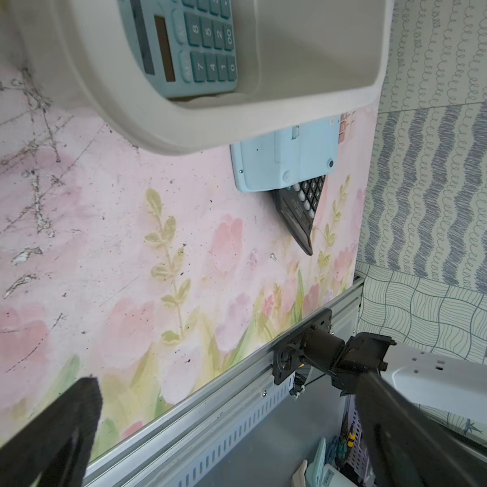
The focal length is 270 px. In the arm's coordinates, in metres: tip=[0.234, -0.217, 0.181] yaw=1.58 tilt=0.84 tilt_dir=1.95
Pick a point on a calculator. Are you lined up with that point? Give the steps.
Calculator: at (178, 33)
Where the gripper would land if lowered straight down: (72, 276)
Gap right in the image ~ 0.066 m
Gap up in the image ~ 0.159 m
Image right, in the arm's axes = (cos(yaw), sin(yaw)) = (cos(1.58), sin(1.58)) = (-0.009, 1.000)
Image up, in the arm's axes = (-sin(yaw), cos(yaw)) = (-1.000, -0.009)
Move = gap right * image right + gap up * image up = 0.066 * (-0.009, 1.000) + 0.159 * (-1.000, -0.009) = (-0.160, 0.065) m
New position = tip + move = (0.234, -0.217) + (-0.160, 0.065) = (0.074, -0.152) m
Distance to move = sqrt((-0.160)**2 + 0.065**2) = 0.173 m
Lined up (within 0.02 m)? 0.173 >= 0.02, so no
